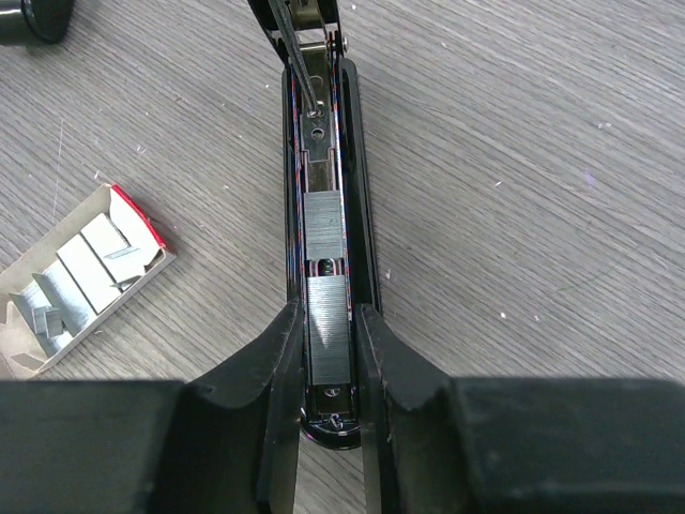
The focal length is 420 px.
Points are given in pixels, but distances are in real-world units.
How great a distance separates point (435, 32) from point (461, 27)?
0.038 feet

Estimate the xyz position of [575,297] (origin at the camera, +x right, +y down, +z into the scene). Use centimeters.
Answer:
(8.8, 1.3, 15.3)

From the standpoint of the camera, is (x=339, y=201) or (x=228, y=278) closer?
(x=339, y=201)

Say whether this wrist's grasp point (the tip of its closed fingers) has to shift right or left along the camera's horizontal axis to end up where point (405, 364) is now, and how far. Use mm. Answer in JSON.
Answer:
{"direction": "right", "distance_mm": 17}

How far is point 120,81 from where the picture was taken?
0.194 meters

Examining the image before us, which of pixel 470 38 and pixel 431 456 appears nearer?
pixel 431 456

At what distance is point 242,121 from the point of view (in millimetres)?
182

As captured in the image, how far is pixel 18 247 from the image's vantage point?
0.604 ft

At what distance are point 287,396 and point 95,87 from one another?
0.193 meters

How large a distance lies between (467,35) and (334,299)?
12.9 centimetres

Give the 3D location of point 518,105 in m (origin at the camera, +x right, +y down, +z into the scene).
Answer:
(0.074, -0.063, 0.170)

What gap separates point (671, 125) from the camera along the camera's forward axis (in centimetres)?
16.1

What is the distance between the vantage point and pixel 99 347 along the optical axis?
0.559 feet

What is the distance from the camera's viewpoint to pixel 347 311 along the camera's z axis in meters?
0.136

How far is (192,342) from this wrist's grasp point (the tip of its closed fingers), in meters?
0.060

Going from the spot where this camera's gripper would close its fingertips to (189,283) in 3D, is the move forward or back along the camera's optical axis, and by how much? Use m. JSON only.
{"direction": "forward", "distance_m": 0.022}

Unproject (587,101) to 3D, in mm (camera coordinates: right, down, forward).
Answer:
(100, -64, 167)

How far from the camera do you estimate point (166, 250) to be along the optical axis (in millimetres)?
164

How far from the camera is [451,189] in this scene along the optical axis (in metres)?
0.166

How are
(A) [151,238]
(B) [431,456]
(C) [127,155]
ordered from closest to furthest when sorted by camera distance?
(B) [431,456]
(A) [151,238]
(C) [127,155]

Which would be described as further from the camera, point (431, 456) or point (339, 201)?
point (339, 201)

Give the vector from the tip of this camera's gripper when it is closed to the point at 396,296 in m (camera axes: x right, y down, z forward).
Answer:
(0.025, -0.005, 0.011)

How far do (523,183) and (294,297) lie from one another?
99mm

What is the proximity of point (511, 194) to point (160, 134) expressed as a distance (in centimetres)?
15.1

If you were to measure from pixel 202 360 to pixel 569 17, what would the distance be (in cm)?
20.6

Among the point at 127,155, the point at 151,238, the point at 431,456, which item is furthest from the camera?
the point at 127,155

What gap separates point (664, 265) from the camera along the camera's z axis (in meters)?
0.152
